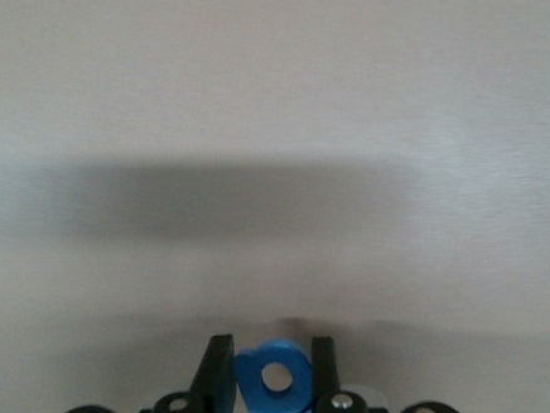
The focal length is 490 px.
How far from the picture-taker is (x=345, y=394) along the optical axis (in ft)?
0.393

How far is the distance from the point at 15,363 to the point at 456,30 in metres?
0.202

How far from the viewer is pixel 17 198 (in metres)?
0.186

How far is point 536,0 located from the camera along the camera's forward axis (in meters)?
0.164

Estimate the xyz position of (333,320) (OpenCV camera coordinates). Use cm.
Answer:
(2.1, 4.0, 17.6)

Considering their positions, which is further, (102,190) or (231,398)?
(102,190)

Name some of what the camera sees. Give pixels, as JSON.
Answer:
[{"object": "blue letter", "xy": [274, 388]}]

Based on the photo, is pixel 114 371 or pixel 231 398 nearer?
pixel 231 398

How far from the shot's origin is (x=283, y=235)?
17.6 cm

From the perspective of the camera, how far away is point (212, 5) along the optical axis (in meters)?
0.176

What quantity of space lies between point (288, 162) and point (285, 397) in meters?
0.078

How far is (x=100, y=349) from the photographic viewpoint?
185mm

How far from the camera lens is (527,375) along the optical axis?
0.169 m

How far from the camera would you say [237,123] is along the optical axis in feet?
0.580

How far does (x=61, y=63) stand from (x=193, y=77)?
50 mm

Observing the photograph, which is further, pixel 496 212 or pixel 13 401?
pixel 13 401

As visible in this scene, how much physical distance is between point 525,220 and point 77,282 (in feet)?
0.536

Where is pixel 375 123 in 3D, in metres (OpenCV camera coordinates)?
(0.036, -0.030, 0.172)
